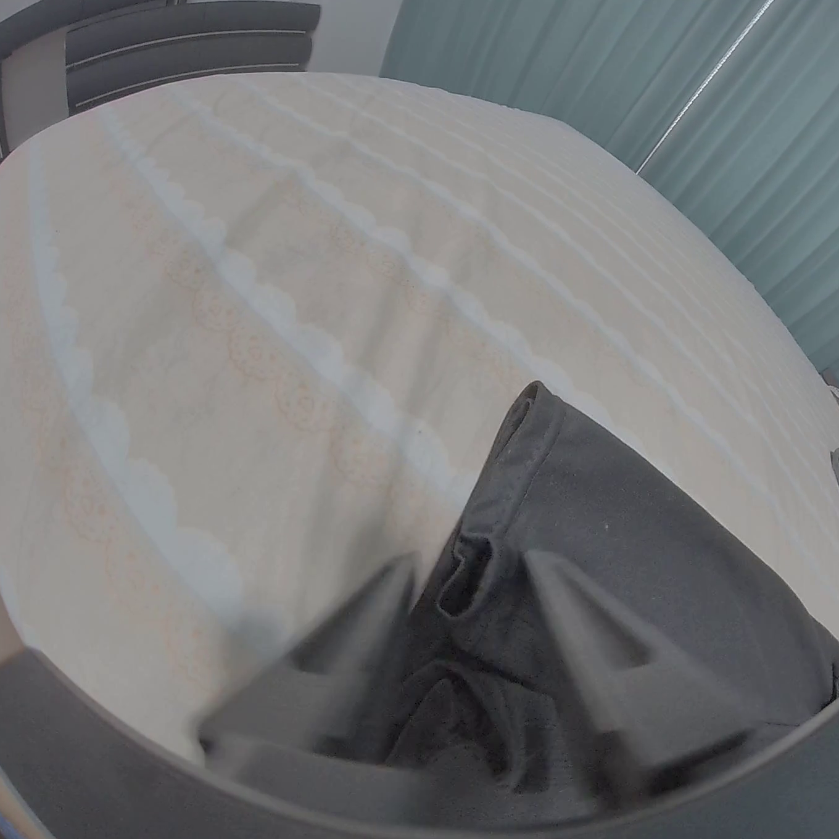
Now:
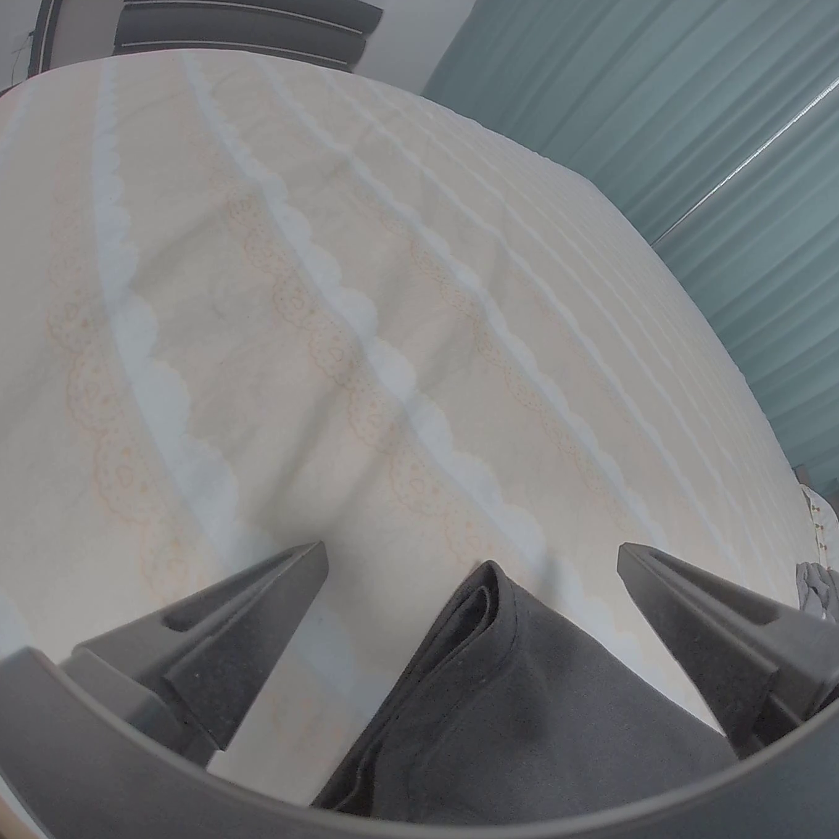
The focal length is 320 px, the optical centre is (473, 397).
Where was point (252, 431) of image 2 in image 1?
[344, 315]
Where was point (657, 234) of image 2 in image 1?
[642, 158]
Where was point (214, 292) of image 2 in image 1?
[289, 240]
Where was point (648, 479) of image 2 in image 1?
[656, 349]
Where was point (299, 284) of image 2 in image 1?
[348, 228]
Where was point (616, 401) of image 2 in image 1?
[615, 291]
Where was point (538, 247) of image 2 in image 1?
[523, 183]
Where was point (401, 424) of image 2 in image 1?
[446, 305]
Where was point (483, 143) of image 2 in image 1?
[453, 107]
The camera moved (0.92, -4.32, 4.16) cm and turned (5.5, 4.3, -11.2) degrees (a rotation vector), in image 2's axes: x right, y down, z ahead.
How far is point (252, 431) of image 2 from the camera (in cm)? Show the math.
In image 1: (344, 315)
Lens distortion: too large to triangulate
Estimated depth ≈ 8.4 cm
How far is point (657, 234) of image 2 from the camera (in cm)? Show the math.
In image 1: (642, 158)
Lens distortion: too large to triangulate
Estimated depth ≈ 118.1 cm
